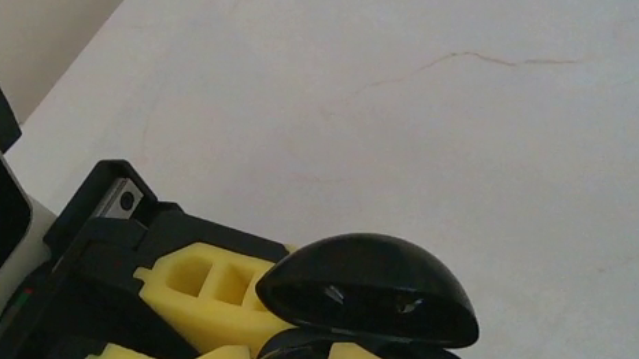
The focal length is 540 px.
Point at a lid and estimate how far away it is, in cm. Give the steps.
Pixel: (358, 285)
Endpoints: (265, 274), (466, 296)
Size in pixels = sqrt((466 - 265)^2 + (296 - 274)^2) = 202 px
Actual size ≈ 4.2 cm
Distance from the camera = focal length * actual size / size in pixels = 540 * 4.2 / 202 = 11.2 cm
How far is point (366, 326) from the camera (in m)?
0.113
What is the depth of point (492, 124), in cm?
29.1
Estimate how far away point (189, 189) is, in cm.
38.6
